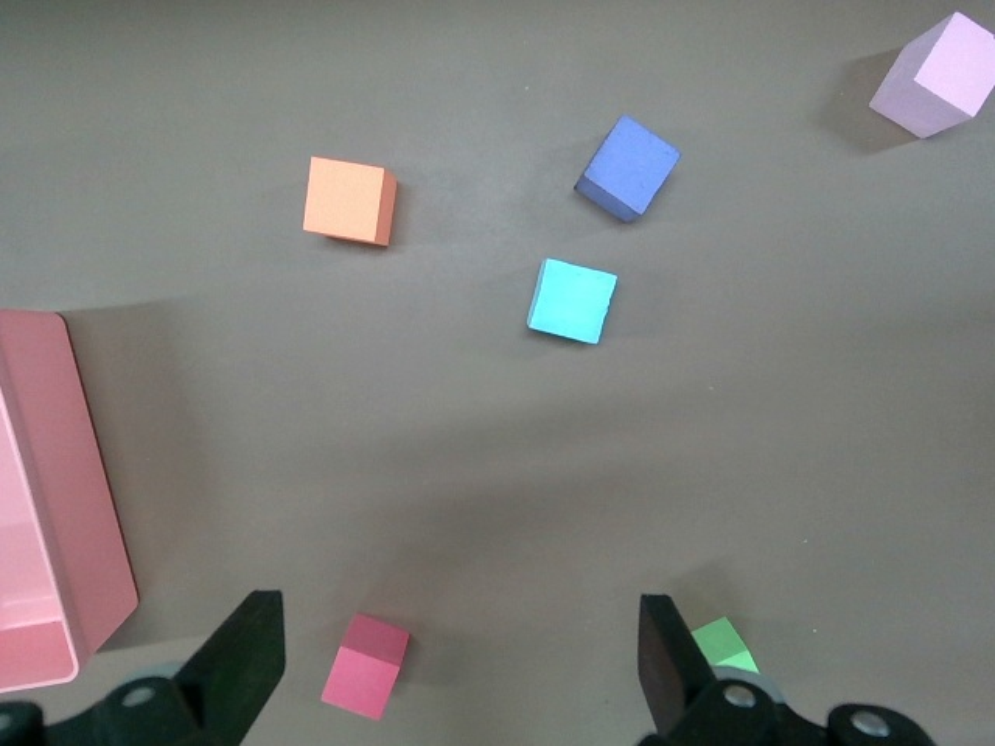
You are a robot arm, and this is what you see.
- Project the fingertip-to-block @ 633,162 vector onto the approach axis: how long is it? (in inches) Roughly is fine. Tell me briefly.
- 13 inches from the fingertips.
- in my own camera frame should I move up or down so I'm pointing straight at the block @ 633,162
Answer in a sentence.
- Head up to aim at the block @ 633,162.
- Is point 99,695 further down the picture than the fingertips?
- Yes.
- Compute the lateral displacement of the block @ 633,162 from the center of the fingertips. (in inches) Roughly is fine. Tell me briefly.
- For the block @ 633,162: 5 inches right.
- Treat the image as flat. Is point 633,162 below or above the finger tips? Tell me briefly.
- In the image, point 633,162 is above the finger tips.
